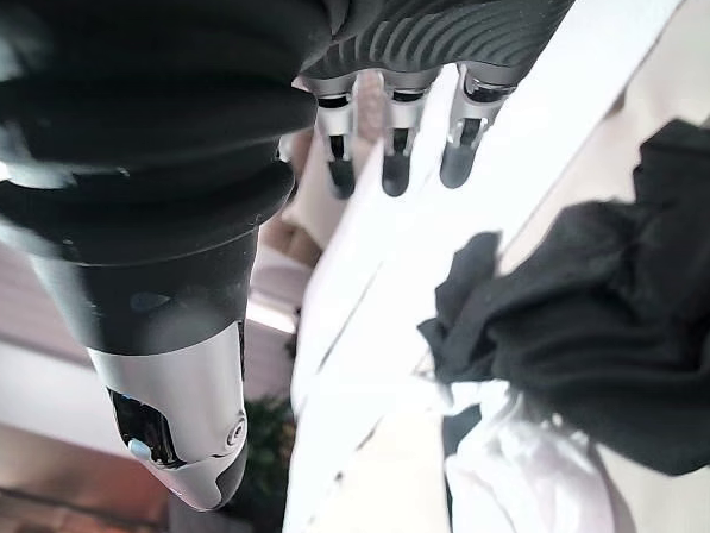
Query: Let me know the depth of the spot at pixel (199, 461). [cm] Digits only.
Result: 7.6
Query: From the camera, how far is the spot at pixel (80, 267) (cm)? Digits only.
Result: 4.9
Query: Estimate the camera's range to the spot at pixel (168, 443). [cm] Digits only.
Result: 7.0
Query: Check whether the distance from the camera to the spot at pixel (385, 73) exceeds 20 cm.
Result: No.
